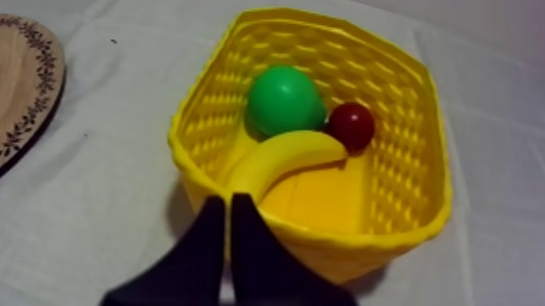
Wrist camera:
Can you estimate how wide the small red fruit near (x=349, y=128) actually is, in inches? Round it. 2 inches
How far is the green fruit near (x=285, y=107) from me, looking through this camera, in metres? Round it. 0.34 metres
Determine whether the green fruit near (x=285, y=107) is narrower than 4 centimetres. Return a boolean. false
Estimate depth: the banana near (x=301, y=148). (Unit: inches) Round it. 13 inches
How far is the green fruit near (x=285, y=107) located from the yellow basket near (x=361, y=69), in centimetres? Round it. 9 centimetres
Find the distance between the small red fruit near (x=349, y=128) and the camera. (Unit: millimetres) 354 millimetres
